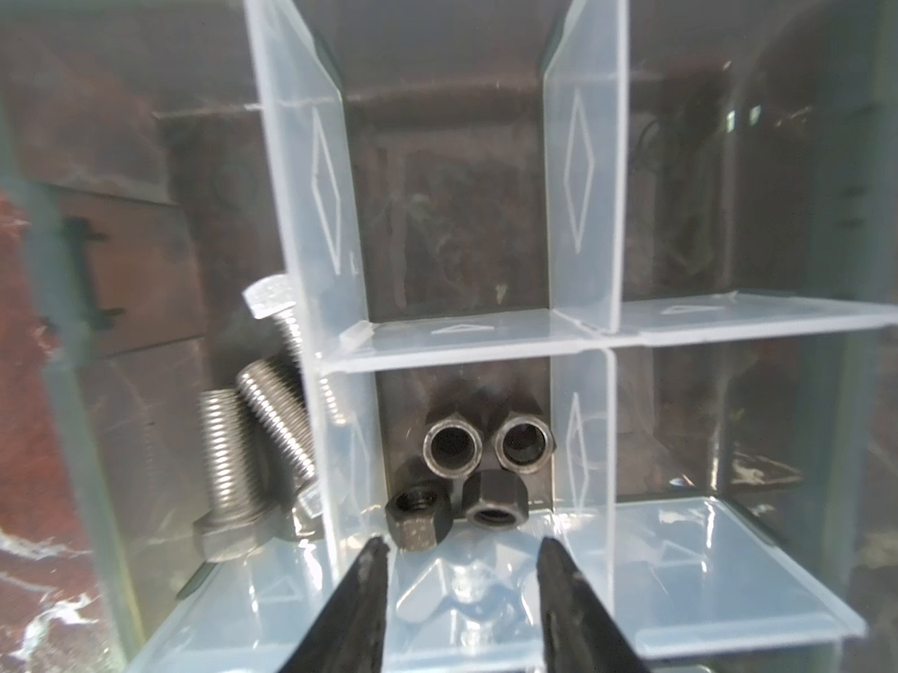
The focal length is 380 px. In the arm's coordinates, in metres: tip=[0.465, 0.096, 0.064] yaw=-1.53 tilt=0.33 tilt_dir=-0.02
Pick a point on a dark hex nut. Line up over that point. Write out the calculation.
Dark hex nut: at (496, 492)
Where the gripper would land: (461, 479)
Gap right in the image ≈ 0.011 m
Gap up in the image ≈ -0.002 m
Image right, in the arm's axes = (cos(yaw), sin(yaw)) = (cos(-1.53), sin(-1.53)) = (0.041, -0.999)
Image up, in the arm's axes = (-sin(yaw), cos(yaw)) = (0.999, 0.041)
Move = gap right · image right + gap up · image up = 0.011 · (0.041, -0.999) + (-0.002) · (0.999, 0.041) = (-0.002, -0.011) m
Target = tip + move = (0.465, 0.096) + (-0.002, -0.011) = (0.463, 0.085) m
Length of the move = √((-0.002)² + (-0.011)²) = 0.011 m
Lined up already (within 0.02 m)? 0.011 < 0.02, so yes
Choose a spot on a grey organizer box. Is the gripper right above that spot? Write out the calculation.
Grey organizer box: at (716, 592)
Where the gripper would land: (461, 479)
Gap right in the image ≈ 0.070 m
Gap up in the image ≈ -0.017 m
Image right, in the arm's axes = (cos(yaw), sin(yaw)) = (cos(-1.53), sin(-1.53)) = (0.041, -0.999)
Image up, in the arm's axes = (-sin(yaw), cos(yaw)) = (0.999, 0.041)
Move = gap right · image right + gap up · image up = 0.070 · (0.041, -0.999) + (-0.017) · (0.999, 0.041) = (-0.014, -0.071) m
Target = tip + move = (0.465, 0.096) + (-0.014, -0.071) = (0.451, 0.025) m
Length of the move = √((-0.014)² + (-0.071)²) = 0.072 m
Lined up (within 0.02 m)? 0.072 ≥ 0.02, so no
